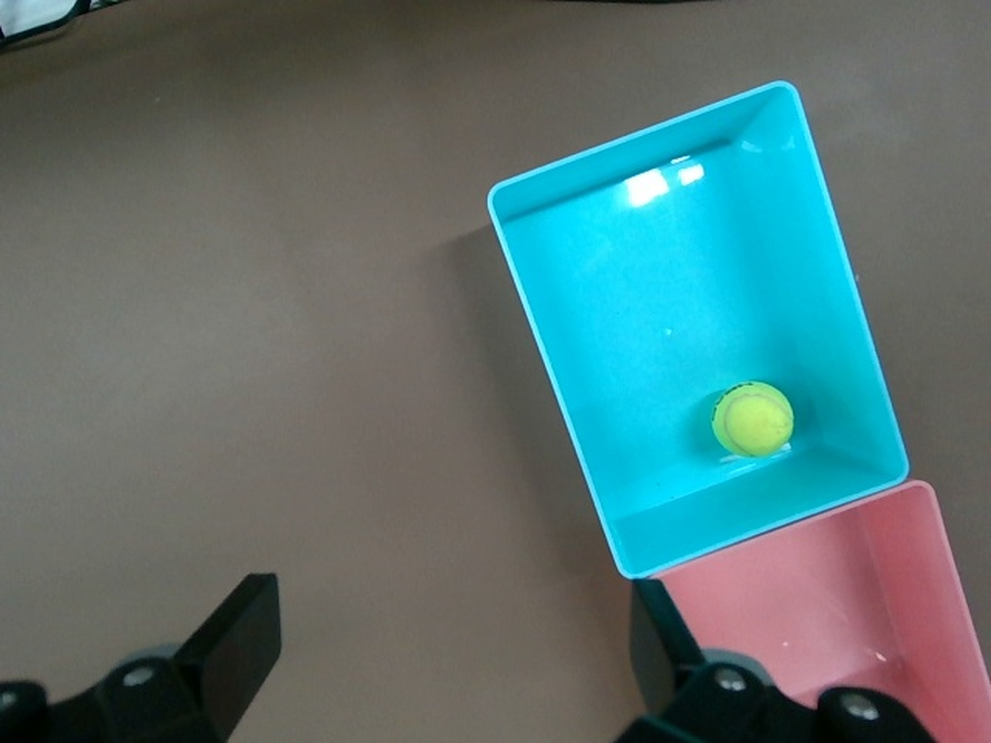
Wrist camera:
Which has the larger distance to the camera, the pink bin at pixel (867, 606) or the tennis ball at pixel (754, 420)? I'd go with the pink bin.
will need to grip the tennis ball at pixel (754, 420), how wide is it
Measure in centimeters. The tennis ball at pixel (754, 420): about 6.4 cm.
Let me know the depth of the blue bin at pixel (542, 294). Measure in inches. It's 21.4 in away.
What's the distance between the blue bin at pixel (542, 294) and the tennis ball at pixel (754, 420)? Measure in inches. Somewhere around 8.3 in.
